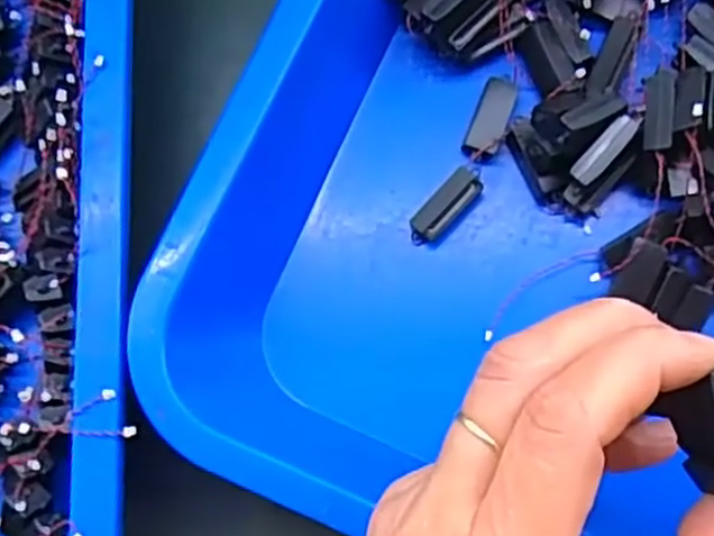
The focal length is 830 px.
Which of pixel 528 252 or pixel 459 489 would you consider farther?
pixel 528 252

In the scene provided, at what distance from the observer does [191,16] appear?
0.325m

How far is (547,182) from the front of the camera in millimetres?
284

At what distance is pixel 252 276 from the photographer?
0.287 meters

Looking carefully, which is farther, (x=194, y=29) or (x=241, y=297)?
(x=194, y=29)

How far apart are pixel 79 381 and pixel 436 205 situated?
127 millimetres

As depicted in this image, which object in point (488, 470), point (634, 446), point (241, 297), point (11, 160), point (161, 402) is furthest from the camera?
point (11, 160)

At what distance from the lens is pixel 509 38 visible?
11.62 inches

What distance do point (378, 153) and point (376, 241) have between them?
0.033 metres

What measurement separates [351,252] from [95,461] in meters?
0.108

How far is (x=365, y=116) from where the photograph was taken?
1.015 feet

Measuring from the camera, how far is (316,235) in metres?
0.300

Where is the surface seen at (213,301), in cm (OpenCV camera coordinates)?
(-4.5, 1.1, 27.0)

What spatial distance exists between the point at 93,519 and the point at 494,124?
18.1 centimetres

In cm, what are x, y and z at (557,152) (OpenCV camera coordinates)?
(6.7, -3.9, 27.4)

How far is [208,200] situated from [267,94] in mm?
38

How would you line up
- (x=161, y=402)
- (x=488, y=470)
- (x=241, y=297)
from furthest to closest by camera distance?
(x=241, y=297) > (x=161, y=402) > (x=488, y=470)

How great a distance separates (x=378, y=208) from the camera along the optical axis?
0.991ft

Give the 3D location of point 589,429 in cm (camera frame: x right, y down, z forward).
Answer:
(4.8, 3.3, 16.7)

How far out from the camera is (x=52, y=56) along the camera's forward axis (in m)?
0.298

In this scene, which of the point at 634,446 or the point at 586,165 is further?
the point at 586,165

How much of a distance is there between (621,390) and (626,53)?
15.9 centimetres

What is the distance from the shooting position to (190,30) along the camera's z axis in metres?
0.324
